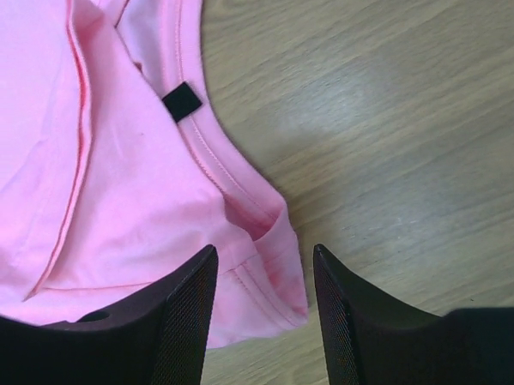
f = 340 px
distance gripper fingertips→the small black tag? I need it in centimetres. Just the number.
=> 9.7
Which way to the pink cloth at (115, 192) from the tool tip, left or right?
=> left
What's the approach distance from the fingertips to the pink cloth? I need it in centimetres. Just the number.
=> 5.3
